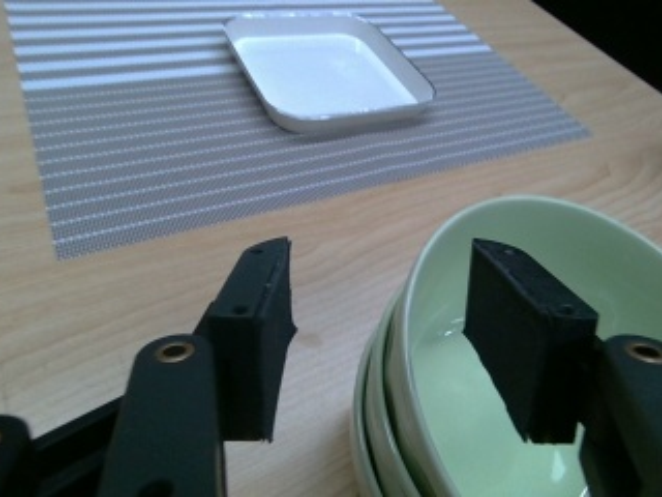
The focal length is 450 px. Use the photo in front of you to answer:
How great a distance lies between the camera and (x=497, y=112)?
1.334 feet

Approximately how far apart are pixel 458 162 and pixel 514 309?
0.928 ft

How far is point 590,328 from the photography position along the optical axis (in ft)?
0.232

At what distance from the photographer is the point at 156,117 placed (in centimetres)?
30.9

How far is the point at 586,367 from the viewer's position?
0.072 meters

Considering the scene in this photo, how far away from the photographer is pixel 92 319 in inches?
8.43

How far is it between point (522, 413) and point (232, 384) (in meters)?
0.051

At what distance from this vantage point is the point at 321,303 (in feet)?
0.802

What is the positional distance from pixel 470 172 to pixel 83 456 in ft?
1.067

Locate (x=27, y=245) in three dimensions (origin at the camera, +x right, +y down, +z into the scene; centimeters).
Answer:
(-15.6, -0.2, 23.2)

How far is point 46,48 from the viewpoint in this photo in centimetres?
33.2

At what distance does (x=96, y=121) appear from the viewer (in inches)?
11.64

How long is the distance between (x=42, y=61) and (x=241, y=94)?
141 mm

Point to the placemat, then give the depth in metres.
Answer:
[160,156], 0.287 metres

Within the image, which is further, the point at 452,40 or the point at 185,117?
the point at 452,40

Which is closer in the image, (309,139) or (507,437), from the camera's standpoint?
(507,437)

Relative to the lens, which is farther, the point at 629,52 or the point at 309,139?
the point at 629,52

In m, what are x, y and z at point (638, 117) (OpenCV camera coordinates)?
(0.327, -0.140, 0.466)

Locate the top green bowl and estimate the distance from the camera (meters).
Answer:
[627, 280], 0.186 meters
